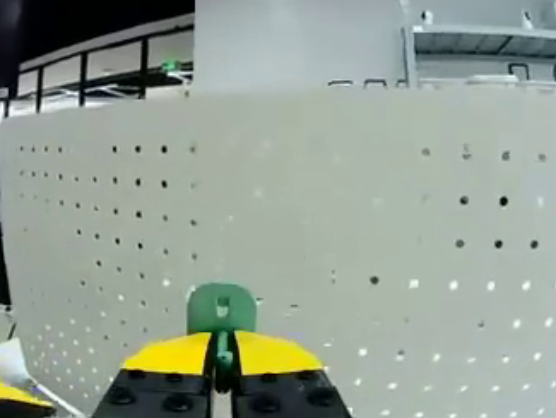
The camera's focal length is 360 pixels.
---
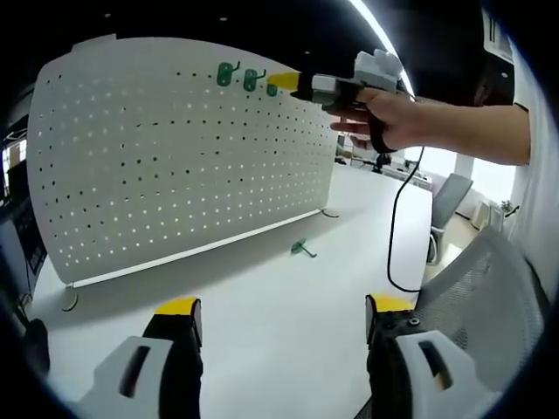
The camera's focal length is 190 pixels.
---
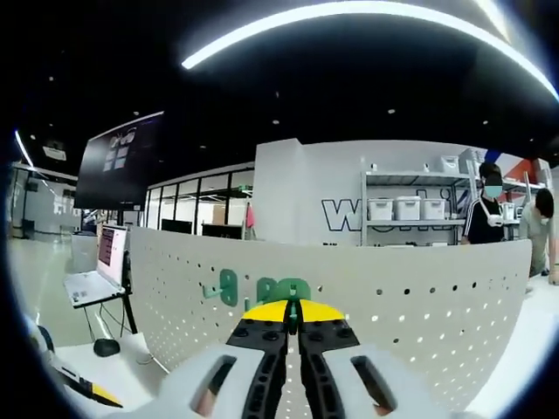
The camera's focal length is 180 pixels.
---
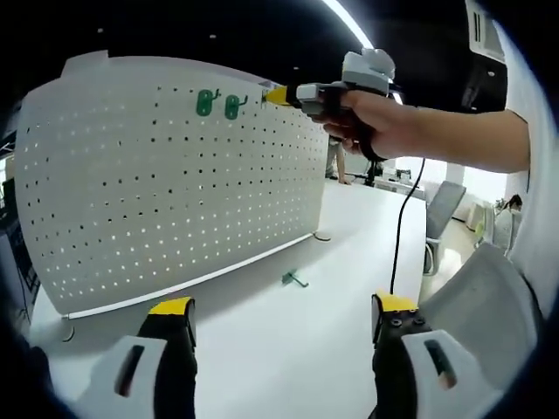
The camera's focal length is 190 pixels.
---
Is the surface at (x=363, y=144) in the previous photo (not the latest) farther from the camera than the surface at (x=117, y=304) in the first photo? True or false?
true

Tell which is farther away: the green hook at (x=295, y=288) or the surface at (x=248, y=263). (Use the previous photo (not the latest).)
surface at (x=248, y=263)

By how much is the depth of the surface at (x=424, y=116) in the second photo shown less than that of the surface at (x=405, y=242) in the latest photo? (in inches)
15.1

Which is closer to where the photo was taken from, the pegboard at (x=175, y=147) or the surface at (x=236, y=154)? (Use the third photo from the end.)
pegboard at (x=175, y=147)

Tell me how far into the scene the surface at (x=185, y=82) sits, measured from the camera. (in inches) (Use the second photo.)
7.6

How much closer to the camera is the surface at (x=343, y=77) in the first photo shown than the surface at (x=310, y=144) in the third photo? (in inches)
18.4

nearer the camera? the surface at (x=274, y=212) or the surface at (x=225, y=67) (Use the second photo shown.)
surface at (x=225, y=67)

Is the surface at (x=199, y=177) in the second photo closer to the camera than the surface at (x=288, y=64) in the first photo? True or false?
true

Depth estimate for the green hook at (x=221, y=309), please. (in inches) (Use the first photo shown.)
5.0

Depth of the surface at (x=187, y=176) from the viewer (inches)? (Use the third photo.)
167.1

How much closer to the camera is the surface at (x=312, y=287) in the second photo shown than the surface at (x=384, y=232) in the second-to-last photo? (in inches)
78.1

